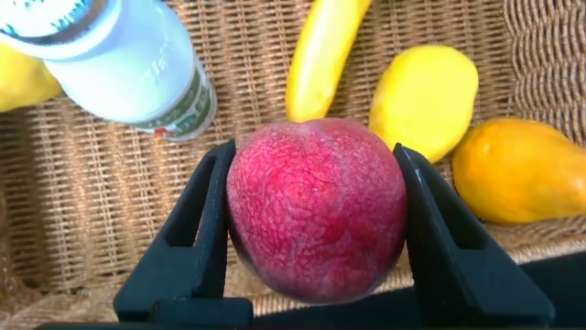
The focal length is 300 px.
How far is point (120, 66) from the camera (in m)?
0.089
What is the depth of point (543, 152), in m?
0.167
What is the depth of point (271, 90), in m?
0.216
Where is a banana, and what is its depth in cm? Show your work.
Position in the image: (325, 56)
Endpoints: (295, 46), (344, 65)
Size in the image = √((344 − 295)² + (65 − 46)²) = 53 px
Actual size ≈ 3.4 cm
Depth = focal length × actual size / size in the image = 300 × 3.4 / 53 = 19.2 cm
